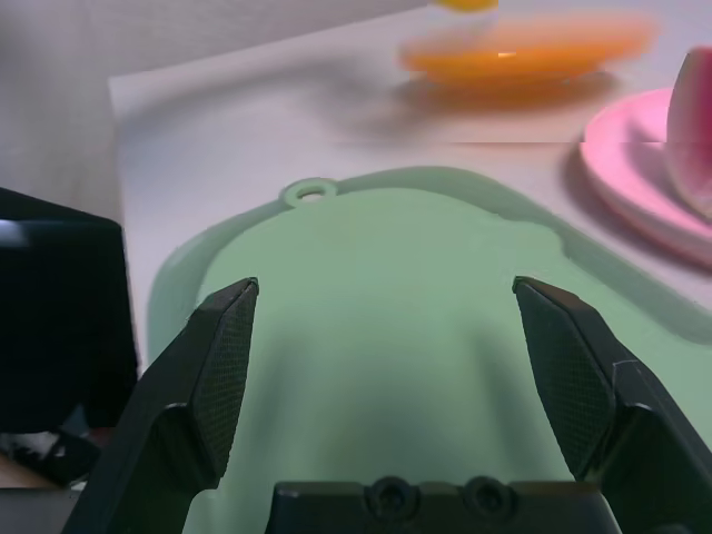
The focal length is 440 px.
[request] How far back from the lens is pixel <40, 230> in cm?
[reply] 45.0
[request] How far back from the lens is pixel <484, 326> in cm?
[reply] 19.8
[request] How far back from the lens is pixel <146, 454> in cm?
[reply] 7.0
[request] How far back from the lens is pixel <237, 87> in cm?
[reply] 51.7
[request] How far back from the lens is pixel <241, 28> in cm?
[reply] 88.9
